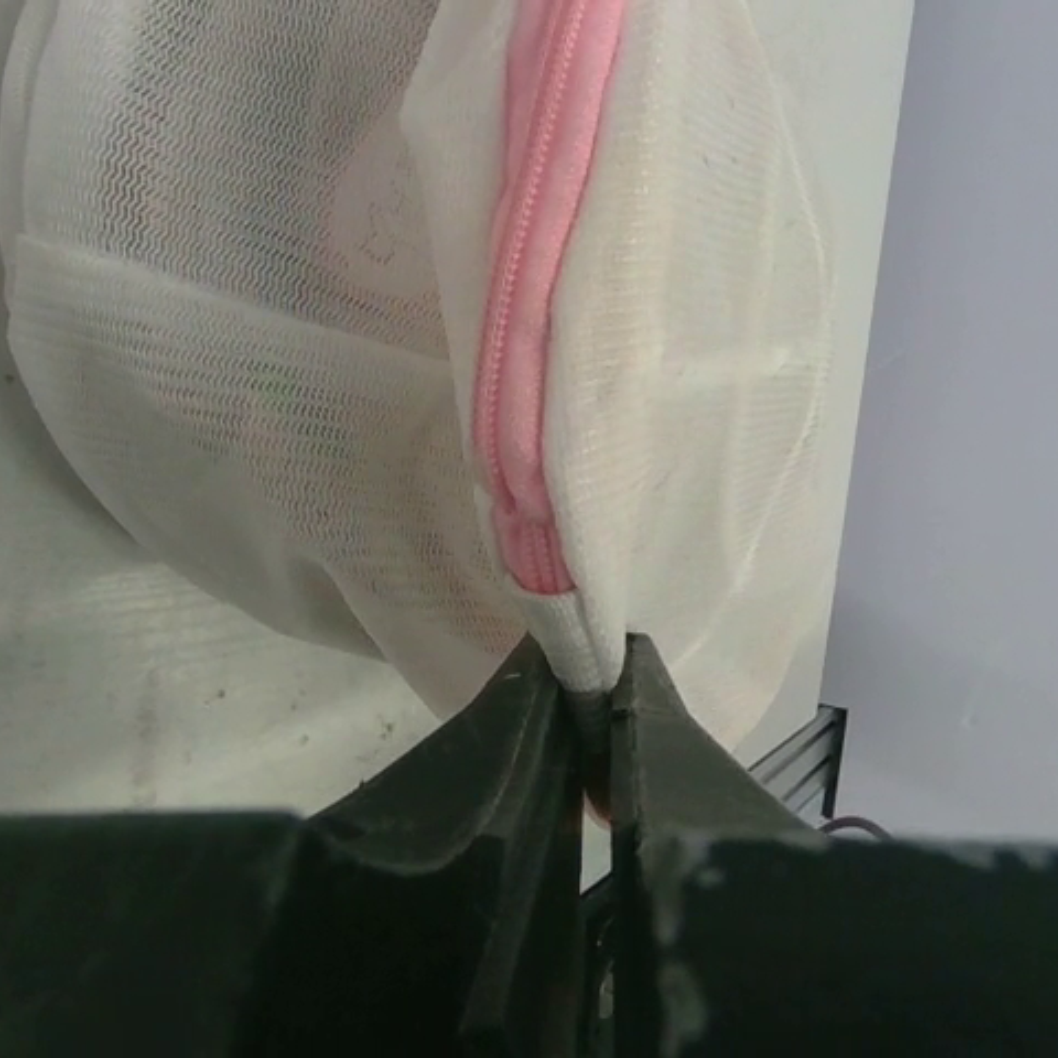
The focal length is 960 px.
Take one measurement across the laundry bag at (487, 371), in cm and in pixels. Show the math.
True size ≈ 14.0 cm
Edge pixels: (20, 371), (825, 371)
Apparent size = 825 - 20 = 805 px
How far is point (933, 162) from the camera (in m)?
0.702
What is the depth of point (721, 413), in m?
0.157
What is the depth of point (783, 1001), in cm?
3.0
